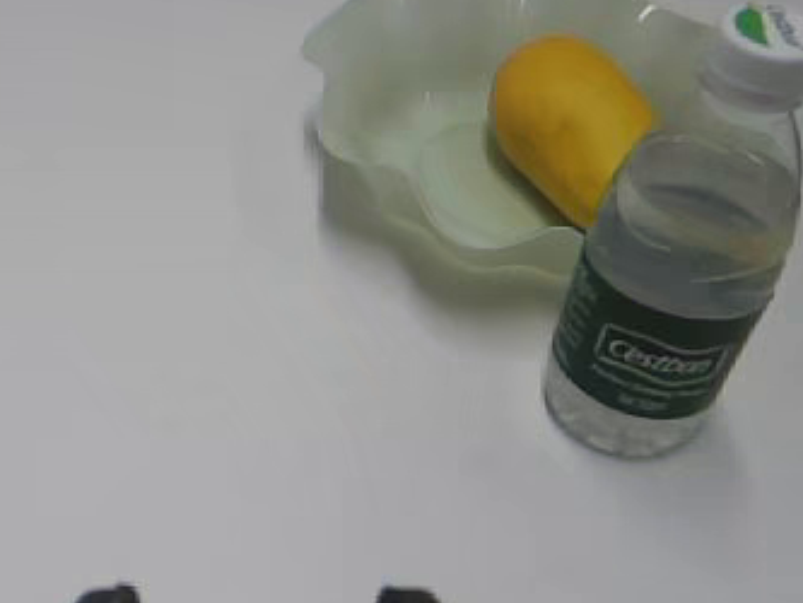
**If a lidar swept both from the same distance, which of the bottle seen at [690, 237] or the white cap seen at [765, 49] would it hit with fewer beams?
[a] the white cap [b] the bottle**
a

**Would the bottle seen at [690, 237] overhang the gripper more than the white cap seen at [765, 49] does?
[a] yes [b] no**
a

